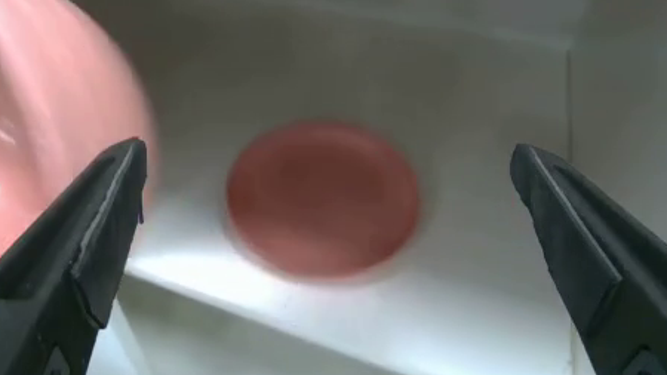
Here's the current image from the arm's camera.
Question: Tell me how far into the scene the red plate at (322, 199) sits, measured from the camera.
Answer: about 43 centimeters

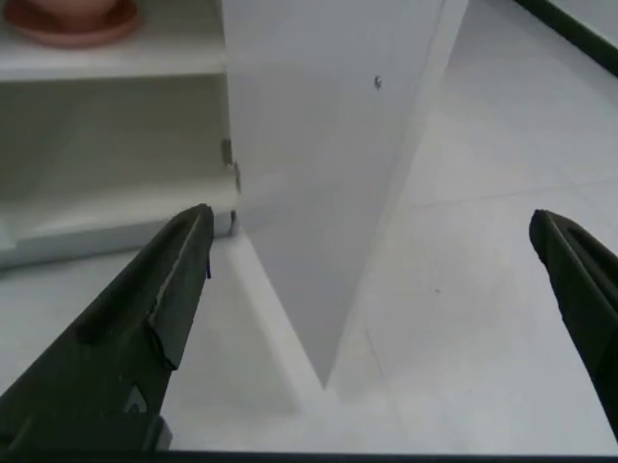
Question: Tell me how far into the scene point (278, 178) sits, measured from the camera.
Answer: about 52 centimeters

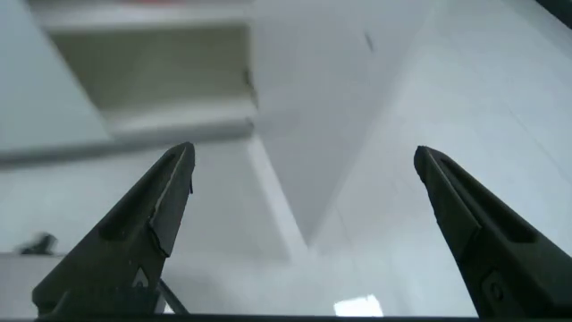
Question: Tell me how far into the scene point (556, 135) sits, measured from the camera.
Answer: about 99 centimeters

